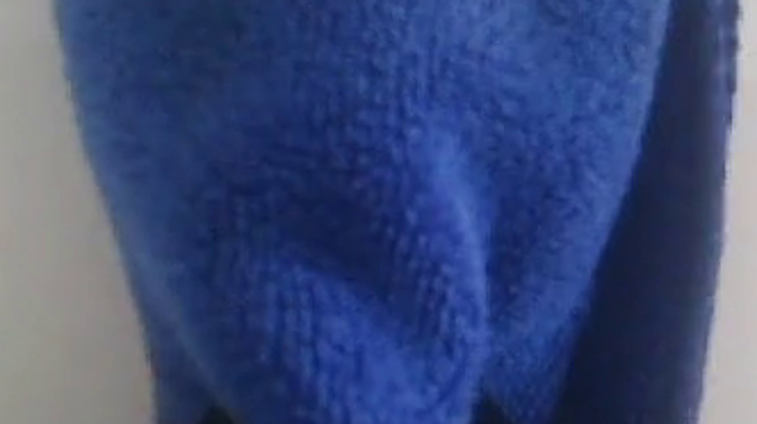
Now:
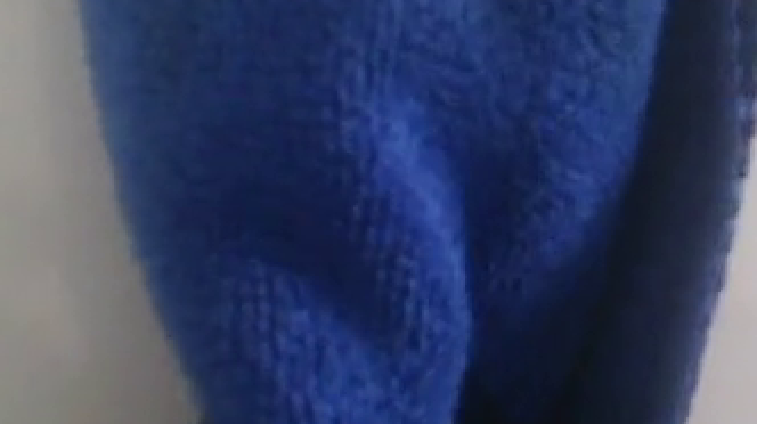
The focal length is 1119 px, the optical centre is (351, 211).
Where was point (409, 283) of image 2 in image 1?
moved
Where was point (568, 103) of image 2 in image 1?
moved
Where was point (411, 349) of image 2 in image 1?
moved
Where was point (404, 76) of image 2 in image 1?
moved
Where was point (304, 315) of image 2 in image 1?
moved
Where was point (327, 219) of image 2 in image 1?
moved
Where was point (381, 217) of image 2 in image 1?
moved
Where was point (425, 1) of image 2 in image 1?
moved
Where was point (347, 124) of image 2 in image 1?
moved
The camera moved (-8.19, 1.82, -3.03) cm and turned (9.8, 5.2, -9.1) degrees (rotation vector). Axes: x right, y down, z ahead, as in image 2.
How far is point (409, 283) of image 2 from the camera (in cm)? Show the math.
Same point in image 1: it moved, so can't triangulate
Estimated depth ≈ 9.7 cm
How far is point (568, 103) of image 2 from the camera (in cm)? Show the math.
Same point in image 1: it moved, so can't triangulate
Estimated depth ≈ 10.6 cm
